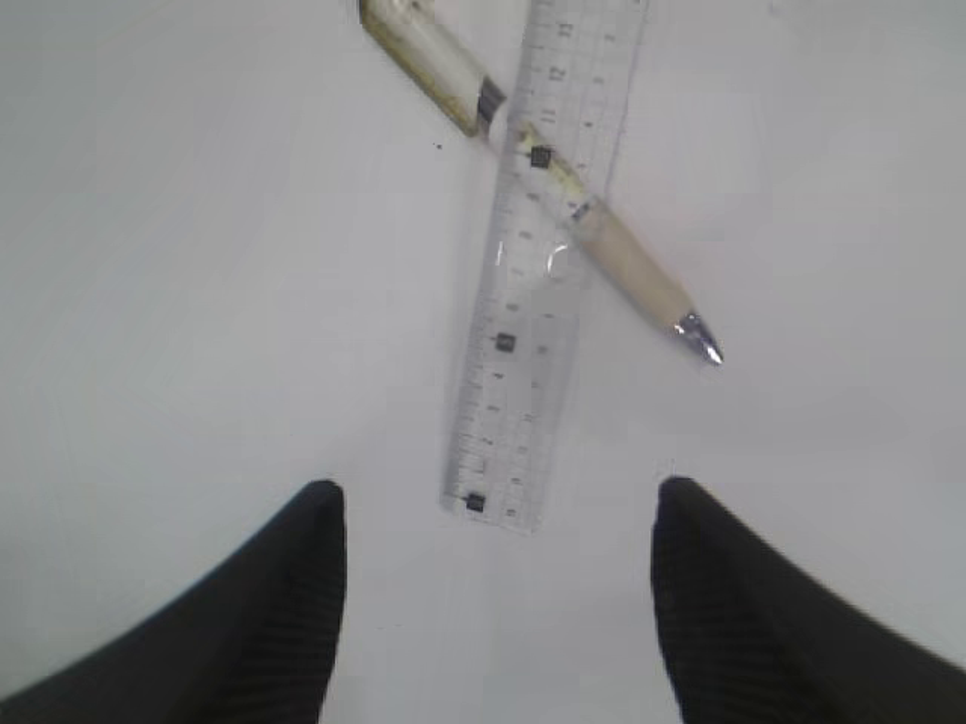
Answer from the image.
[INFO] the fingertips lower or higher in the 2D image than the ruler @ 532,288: Lower.
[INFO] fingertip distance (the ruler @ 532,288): 3.8 in.
